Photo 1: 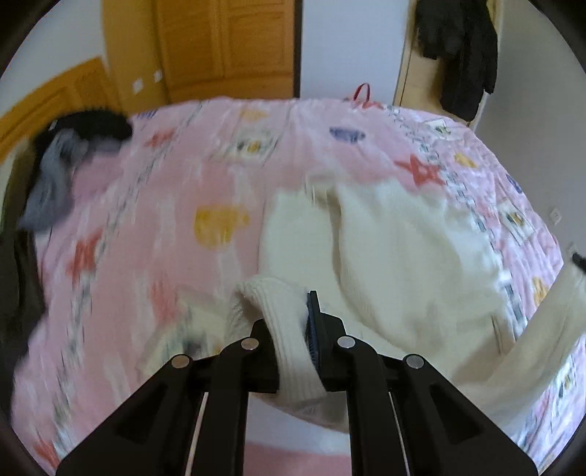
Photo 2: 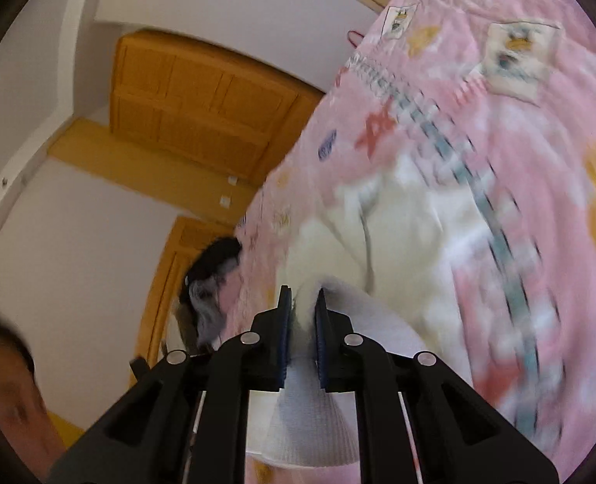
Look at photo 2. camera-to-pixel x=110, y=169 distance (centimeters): 157.2
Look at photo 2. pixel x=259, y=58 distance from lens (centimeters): 144.2
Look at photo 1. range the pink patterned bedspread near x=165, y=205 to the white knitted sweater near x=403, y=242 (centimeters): 50.6
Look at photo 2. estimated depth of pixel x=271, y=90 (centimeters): 149.2
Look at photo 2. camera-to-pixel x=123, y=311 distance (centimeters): 126.5
